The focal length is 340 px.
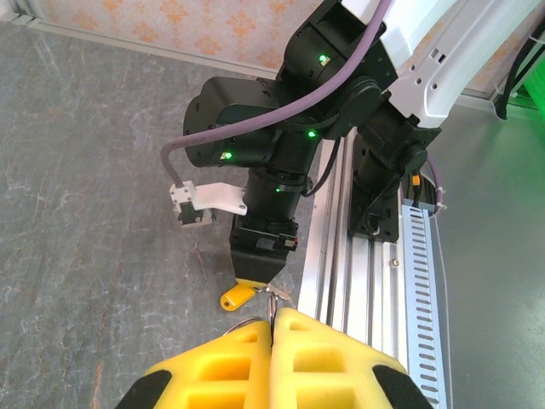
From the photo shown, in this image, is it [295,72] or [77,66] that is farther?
[77,66]

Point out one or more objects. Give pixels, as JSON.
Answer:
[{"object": "keyring", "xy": [274, 308]}]

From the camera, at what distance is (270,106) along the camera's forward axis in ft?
0.823

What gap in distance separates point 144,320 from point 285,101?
279 millimetres

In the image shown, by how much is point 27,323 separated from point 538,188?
29.35 inches

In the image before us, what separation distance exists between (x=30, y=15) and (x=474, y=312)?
100.2cm

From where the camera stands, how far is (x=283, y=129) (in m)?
0.256

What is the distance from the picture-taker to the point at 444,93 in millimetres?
361

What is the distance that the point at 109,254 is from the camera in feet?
1.338

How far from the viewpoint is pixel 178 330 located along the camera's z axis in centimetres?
36.7

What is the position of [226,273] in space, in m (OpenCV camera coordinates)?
(-0.052, 0.084, 0.410)

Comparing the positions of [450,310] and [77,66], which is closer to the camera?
[450,310]

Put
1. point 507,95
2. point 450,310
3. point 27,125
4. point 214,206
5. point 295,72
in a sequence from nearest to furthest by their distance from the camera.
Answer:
point 295,72, point 214,206, point 450,310, point 27,125, point 507,95

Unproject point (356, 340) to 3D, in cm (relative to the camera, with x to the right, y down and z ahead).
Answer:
(1.9, 2.9, 7.2)

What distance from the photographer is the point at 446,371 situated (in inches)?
14.69

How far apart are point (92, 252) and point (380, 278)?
36.2cm

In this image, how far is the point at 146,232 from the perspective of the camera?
43.0 centimetres

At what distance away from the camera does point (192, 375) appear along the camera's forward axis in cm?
6.4
